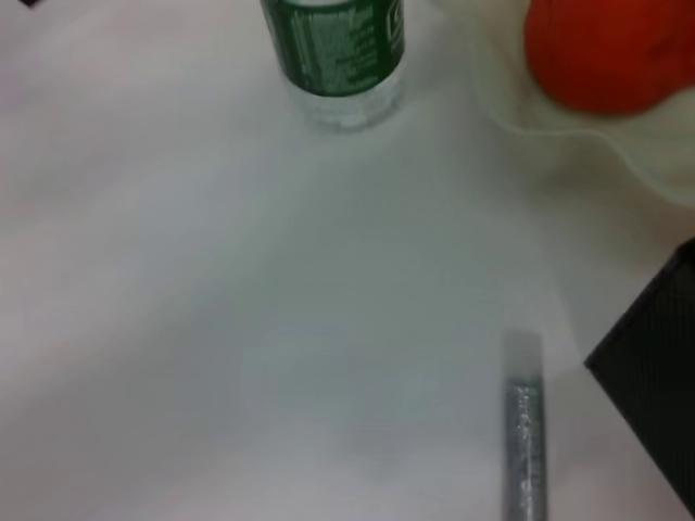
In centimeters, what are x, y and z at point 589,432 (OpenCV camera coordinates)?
(8.8, 6.4, 24.9)

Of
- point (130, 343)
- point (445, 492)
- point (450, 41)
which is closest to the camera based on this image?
point (445, 492)

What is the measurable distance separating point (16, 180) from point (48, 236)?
3.9 cm

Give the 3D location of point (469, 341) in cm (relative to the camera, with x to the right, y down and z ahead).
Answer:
(4.7, 3.2, 26.7)

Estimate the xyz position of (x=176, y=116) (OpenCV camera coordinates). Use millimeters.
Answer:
(-89, -73, 330)

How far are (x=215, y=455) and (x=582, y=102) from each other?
0.22 m

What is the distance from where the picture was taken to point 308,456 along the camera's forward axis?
0.835 ft

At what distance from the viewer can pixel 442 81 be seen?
0.32m

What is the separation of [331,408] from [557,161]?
149mm

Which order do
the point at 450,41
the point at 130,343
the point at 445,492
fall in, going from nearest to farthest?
the point at 445,492, the point at 130,343, the point at 450,41

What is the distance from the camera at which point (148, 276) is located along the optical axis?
11.59 inches

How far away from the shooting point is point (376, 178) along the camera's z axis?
0.30 metres

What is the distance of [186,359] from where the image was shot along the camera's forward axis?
0.28 m

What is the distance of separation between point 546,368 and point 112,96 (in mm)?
250

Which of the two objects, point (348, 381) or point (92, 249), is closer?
point (348, 381)

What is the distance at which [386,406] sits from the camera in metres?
0.26

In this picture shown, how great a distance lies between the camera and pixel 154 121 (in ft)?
1.08

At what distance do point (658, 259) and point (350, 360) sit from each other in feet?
0.44

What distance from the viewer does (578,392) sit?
25.5 centimetres

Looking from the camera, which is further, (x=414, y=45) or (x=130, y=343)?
(x=414, y=45)

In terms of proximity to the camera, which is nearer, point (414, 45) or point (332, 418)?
point (332, 418)

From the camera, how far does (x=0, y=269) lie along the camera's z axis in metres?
0.30

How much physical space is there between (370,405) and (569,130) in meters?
0.15
